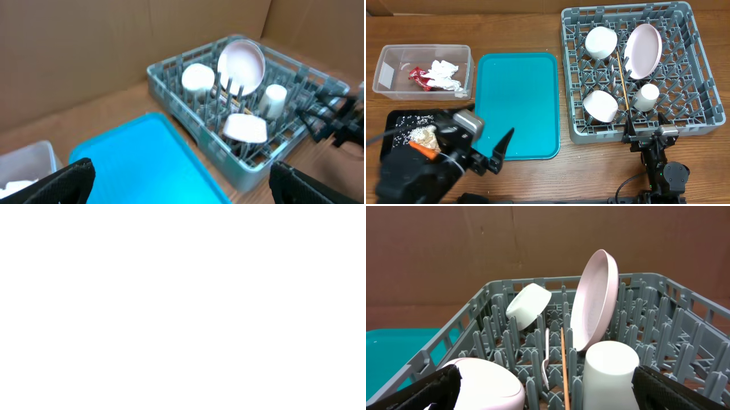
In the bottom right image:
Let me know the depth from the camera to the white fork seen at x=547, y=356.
The white fork seen at x=547, y=356 sits about 337 millimeters away.
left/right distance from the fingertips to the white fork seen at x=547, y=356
Close to 1 millimeter right.
